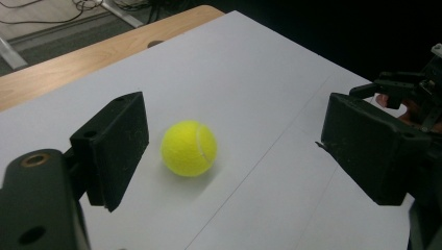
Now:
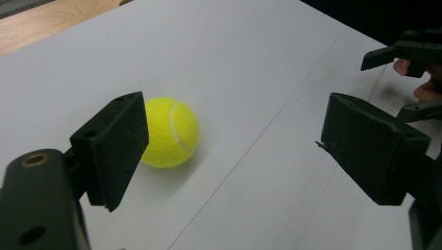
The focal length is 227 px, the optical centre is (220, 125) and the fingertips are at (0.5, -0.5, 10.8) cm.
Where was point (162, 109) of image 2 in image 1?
[190, 130]
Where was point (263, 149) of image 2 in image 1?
[268, 164]
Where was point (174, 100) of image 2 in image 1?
[198, 123]
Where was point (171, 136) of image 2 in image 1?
[196, 150]
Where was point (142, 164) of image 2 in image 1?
[169, 171]
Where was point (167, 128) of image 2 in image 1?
[194, 144]
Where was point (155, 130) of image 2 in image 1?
[185, 145]
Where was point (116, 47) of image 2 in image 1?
[145, 80]
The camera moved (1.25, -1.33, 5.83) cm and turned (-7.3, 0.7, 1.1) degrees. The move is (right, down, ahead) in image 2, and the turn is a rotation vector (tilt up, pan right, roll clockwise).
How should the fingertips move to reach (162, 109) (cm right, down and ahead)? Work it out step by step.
Match in image 1: (190, 130)
Lens distortion: small
Without the rotation = (190, 130) rotated by (7.3, -0.7, -1.1) degrees = (187, 102)
Parallax in x = 187 - 162 = 25 px
Pixels from centre = 187 - 220 = -33 px
Depth = (focal length * move right - pixels from centre * move ahead) / parallax = (227 * 1.25 - (-33) * 5.83) / 25 = (283.75 - (-192.39)) / 25 = 476.14 / 25 = 19.0 cm
Right of the camera = (x - centre x) * depth / focal length = (162 - 220) * 19.0 / 227 = -4.9 cm
Down from the camera = (y - centre y) * depth / focal length = (109 - 125) * 19.0 / 227 = -1.3 cm
From the fingertips = (right, down, depth) - fingertips = (-4.9, -1.3, 19.0) - (0.5, -0.5, 10.8) = (-5.4, -0.8, 8.2) cm
Between the fingers? no
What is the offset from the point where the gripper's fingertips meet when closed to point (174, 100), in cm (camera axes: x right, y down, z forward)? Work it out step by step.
Match in image 1: (198, 123)
Lens distortion: small
Without the rotation = (198, 123) rotated by (7.3, -0.7, -1.1) degrees = (195, 94)
Parallax in x = 195 - 174 = 21 px
Pixels from centre = 195 - 220 = -25 px
Depth = (focal length * move right - pixels from centre * move ahead) / parallax = (227 * 1.25 - (-25) * 5.83) / 21 = (283.75 - (-145.75)) / 21 = 429.5 / 21 = 20.5 cm
Right of the camera = (x - centre x) * depth / focal length = (174 - 220) * 20.5 / 227 = -4.2 cm
Down from the camera = (y - centre y) * depth / focal length = (100 - 125) * 20.5 / 227 = -2.3 cm
From the fingertips = (right, down, depth) - fingertips = (-4.2, -2.3, 20.5) - (0.5, -0.5, 10.8) = (-4.7, -1.8, 9.7) cm
Between the fingers? no
